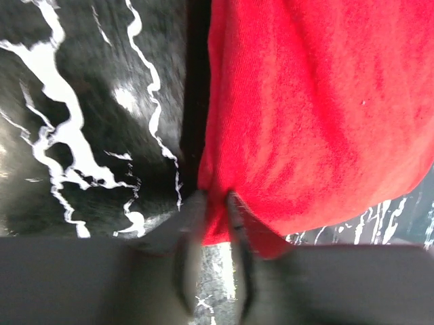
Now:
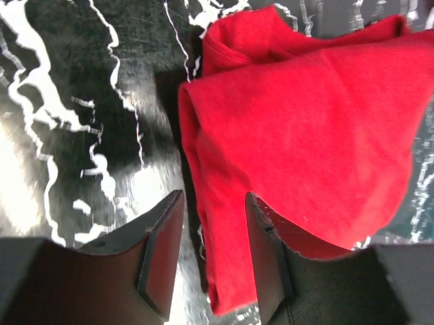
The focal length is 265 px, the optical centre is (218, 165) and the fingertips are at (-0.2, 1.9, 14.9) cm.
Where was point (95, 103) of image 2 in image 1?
[132, 155]
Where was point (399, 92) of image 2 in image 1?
out of view
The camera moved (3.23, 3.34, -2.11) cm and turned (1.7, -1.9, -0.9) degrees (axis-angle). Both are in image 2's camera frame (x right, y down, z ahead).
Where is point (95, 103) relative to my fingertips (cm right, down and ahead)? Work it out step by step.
Match in image 1: (132, 155)
Lens distortion: small
Without the rotation = (132, 155) rotated by (-1.7, 1.9, 0.9) degrees = (142, 162)
Parallax in y = 162 - 103 = 59 px
Pixels from centre = 162 - 165 = -3 px
Depth = (focal length × move down - pixels from centre × move ahead) / parallax = (265 × 3.34 - (-3) × (-2.11)) / 59 = (885.1 - 6.33) / 59 = 878.77 / 59 = 14.9 cm
Right of the camera = (x - centre x) × depth / focal length = (95 - 218) × 14.9 / 265 = -6.9 cm
Down from the camera = (y - centre y) × depth / focal length = (103 - 165) × 14.9 / 265 = -3.5 cm
Offset = (right, down, depth) - fingertips = (-6.9, -3.5, 14.9) - (-0.2, 1.9, 14.9) = (-6.7, -5.4, 0.0) cm
Would closing now pinch that exact spot? no
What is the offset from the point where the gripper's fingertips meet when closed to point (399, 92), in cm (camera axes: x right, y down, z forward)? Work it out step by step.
Match in image 1: out of view, so can't triangulate
Depth ≈ 21.2 cm
Right of the camera ≈ 14.7 cm
Down from the camera ≈ -5.9 cm
Offset = (right, down, depth) - fingertips = (14.7, -5.9, 21.2) - (-0.2, 1.9, 14.9) = (14.9, -7.8, 6.3) cm
Would closing now pinch that exact spot? no
